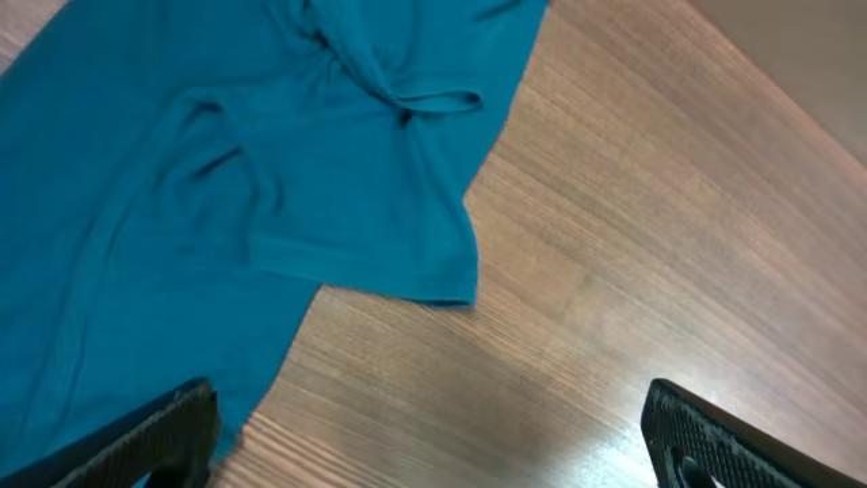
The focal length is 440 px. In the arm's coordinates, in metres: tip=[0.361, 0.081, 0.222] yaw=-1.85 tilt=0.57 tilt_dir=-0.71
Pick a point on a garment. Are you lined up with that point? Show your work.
Garment: pixel (248, 137)
Where the gripper would land: (348, 308)
Offset right in the image: about -0.069 m
Offset up in the image: about 0.114 m
Image right, in the arm's axes = (cos(yaw), sin(yaw)) = (cos(-1.85), sin(-1.85)) = (-0.276, -0.961)
Image up, in the arm's axes = (-sin(yaw), cos(yaw)) = (0.961, -0.276)
Move = offset right * image right + offset up * image up = -0.069 * (-0.276, -0.961) + 0.114 * (0.961, -0.276) = (0.129, 0.035) m
New position = tip + move = (0.361, 0.081) + (0.129, 0.035) = (0.490, 0.116) m
Distance to move = sqrt(0.129^2 + 0.035^2) = 0.134 m
Lined up (within 0.02 m)? 0.134 >= 0.02, so no
